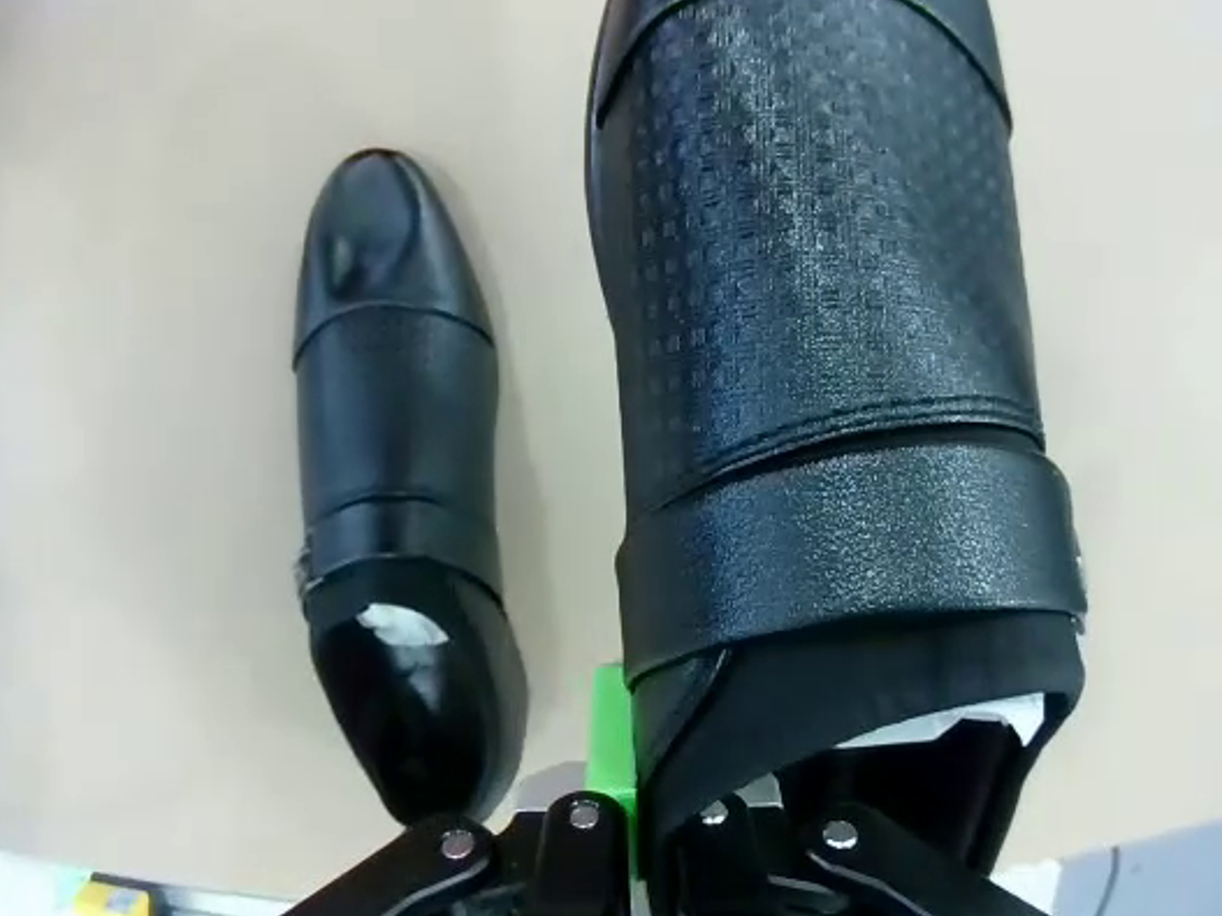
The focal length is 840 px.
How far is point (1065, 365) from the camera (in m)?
0.344
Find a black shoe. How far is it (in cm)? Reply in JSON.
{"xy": [418, 666], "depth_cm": 28.6}
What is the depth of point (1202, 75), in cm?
30.7
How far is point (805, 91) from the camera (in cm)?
10.8
